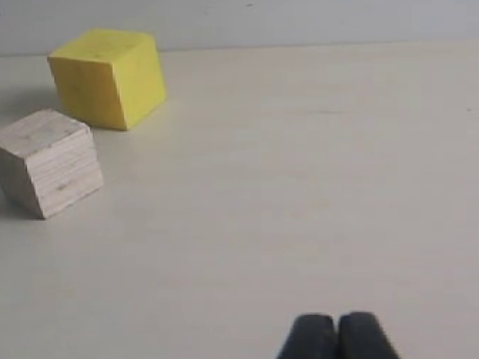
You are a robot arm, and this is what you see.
Q1. To drag a selection box from the center of the large pale wood cube at pixel column 42, row 155 to the center of the yellow cube at pixel column 109, row 77 in top-origin pixel coordinates, would the y displacement be negative or positive?
A1. negative

Q2. Sweeping a ruler's edge bottom-to-top across the picture, which object does it meet first, the yellow cube at pixel column 109, row 77 or the large pale wood cube at pixel column 42, row 155?
A2. the large pale wood cube

Q3. In the picture, is moving to the yellow cube at pixel column 109, row 77 from the centre a move away from or towards the left edge?
A3. towards

